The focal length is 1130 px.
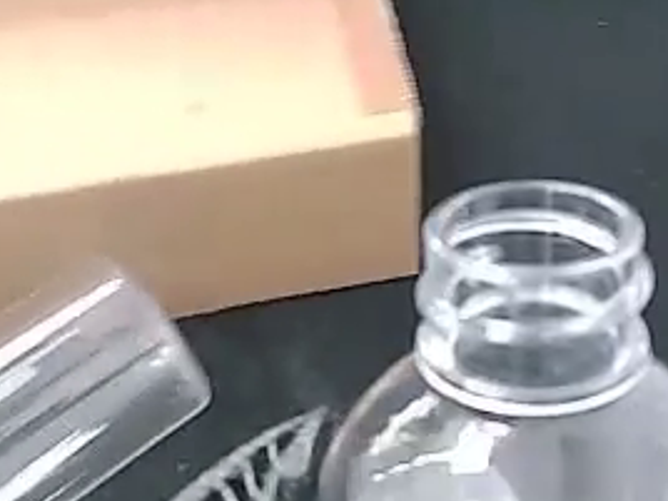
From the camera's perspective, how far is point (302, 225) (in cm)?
26.3

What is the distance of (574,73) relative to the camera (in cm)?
32.1

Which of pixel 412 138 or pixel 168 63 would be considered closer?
pixel 412 138

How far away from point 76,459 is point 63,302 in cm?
3.2

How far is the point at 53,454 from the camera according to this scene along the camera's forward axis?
0.240m

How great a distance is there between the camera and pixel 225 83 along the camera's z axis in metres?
0.329

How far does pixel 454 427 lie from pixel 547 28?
0.815 feet

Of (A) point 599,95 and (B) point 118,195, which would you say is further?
(A) point 599,95

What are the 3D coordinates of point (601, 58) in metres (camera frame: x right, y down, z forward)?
(0.078, -0.056, 0.323)

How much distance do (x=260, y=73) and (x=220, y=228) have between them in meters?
0.084

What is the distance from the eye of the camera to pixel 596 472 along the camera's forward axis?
0.101m

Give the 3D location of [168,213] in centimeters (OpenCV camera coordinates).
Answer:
(-3.6, -0.8, 25.5)

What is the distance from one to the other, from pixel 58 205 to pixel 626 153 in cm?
14.6

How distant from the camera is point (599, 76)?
1.047 feet

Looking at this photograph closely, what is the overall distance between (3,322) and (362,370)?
7.9 centimetres

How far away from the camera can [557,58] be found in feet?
1.067

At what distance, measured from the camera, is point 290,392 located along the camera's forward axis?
0.265m

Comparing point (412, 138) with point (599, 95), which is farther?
point (599, 95)

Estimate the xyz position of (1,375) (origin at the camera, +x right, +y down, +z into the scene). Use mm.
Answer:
(-66, 25, 238)

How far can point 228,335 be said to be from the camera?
0.909ft

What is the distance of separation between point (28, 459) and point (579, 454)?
16.2 centimetres
